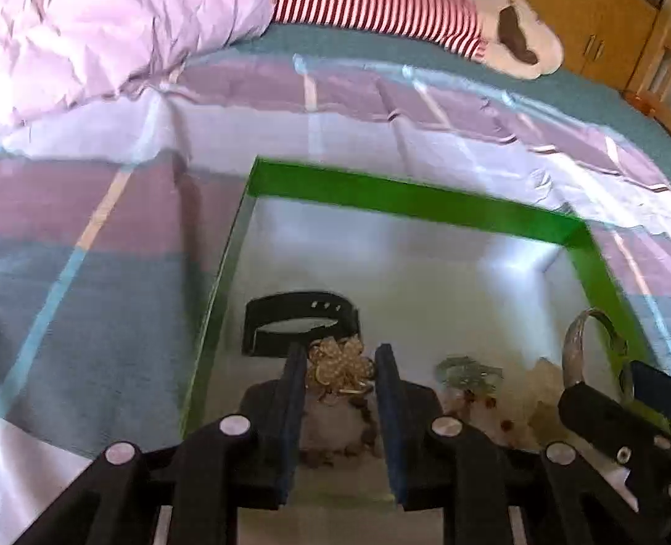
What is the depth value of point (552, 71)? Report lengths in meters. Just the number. 0.836
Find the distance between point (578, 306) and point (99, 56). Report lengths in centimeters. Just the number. 62.4
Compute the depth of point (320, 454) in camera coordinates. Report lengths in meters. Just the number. 0.198
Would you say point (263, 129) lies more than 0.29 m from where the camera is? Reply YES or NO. YES.
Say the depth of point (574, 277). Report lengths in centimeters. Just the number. 28.3
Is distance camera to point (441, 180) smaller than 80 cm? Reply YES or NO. YES.
